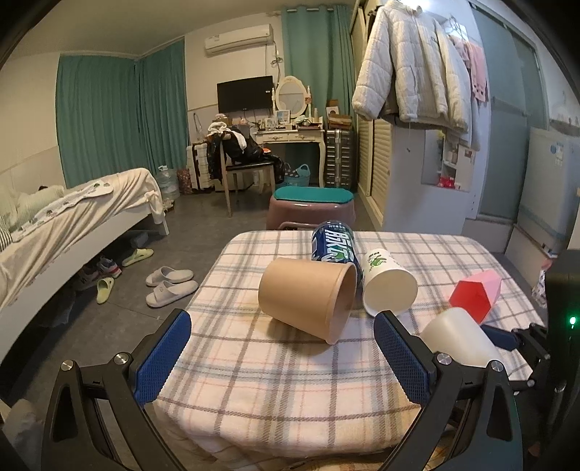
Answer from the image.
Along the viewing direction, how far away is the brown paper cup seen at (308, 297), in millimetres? 205 mm
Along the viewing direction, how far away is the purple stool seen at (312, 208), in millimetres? 770 mm
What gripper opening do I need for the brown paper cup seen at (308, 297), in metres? 0.074 m
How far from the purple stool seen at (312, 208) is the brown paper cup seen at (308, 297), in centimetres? 60.0 cm
